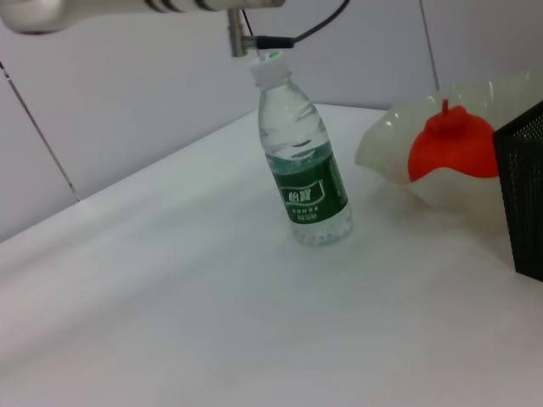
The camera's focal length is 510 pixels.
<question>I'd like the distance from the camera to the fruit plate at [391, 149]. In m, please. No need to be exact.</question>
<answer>0.54 m</answer>
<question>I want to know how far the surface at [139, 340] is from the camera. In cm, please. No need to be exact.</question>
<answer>45 cm</answer>
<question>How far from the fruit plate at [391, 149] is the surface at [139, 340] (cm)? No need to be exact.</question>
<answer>31 cm</answer>
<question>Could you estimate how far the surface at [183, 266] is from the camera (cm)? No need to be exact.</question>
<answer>54 cm</answer>
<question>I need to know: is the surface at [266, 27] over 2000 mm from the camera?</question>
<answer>no</answer>
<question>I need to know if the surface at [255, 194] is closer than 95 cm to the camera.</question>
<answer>yes</answer>
